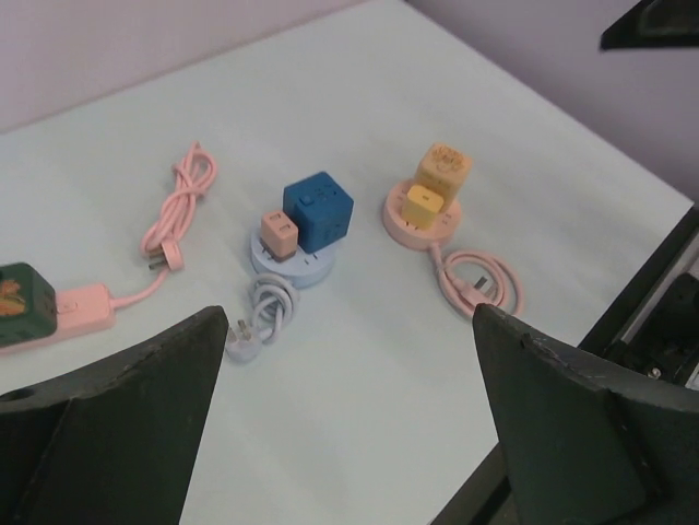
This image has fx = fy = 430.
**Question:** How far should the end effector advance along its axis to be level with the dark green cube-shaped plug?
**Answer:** 130 millimetres

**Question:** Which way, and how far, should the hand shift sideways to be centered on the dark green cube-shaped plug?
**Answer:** Left: 278 millimetres

